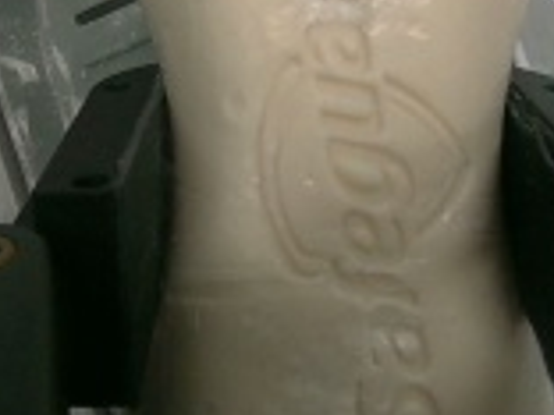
Compute the norm of the vector from the cream soap @ [335, 182] to the white dish @ [8, 19].
3.0 in
The spot at [392, 349] is how far from the spot at [214, 232]?
1.0 in
Is the white dish @ [8, 19] in front of the spot at [214, 232], as seen from the camera?
no
How far is the cream soap @ [335, 182] from where the picture was taken?
3.5 in
Guess how far the spot at [307, 93] is from the lens.
3.5 in
Please estimate how far the spot at [197, 239] lies from the spot at [307, 93].
0.9 in
So is the spot at [548, 271] further from the camera than 2 in, would you say?
yes
